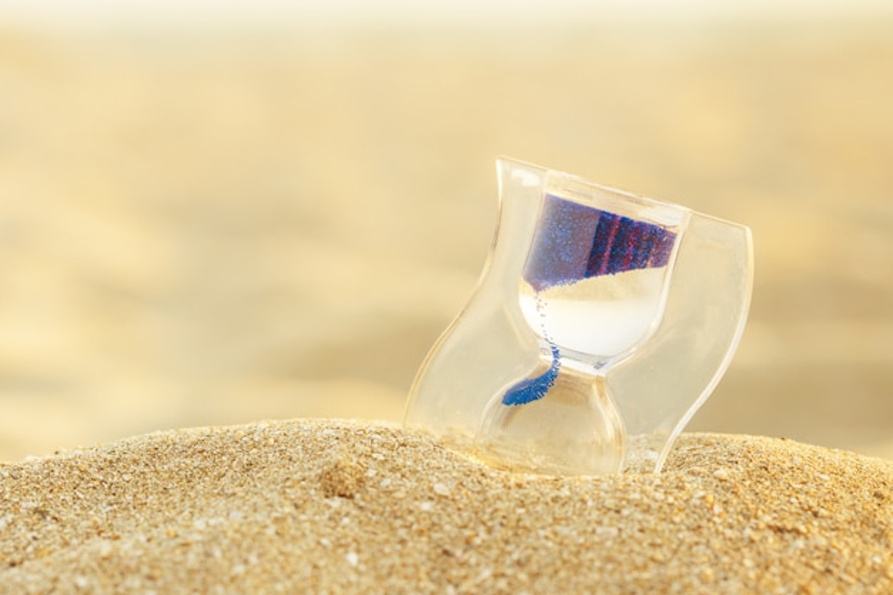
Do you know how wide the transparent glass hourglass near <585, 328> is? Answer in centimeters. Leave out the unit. 7.7
